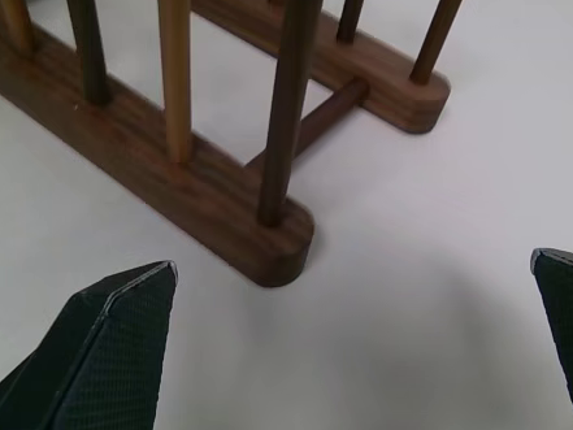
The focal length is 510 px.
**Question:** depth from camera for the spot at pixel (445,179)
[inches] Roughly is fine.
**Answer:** 8 inches

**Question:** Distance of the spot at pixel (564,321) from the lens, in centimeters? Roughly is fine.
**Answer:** 9 centimeters

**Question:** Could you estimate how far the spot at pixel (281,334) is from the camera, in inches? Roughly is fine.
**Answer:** 6 inches

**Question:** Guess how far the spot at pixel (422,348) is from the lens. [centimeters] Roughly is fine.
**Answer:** 15 centimeters

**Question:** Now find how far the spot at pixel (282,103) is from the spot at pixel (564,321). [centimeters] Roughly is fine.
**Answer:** 7 centimeters

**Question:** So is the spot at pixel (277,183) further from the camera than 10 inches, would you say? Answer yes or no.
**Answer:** No

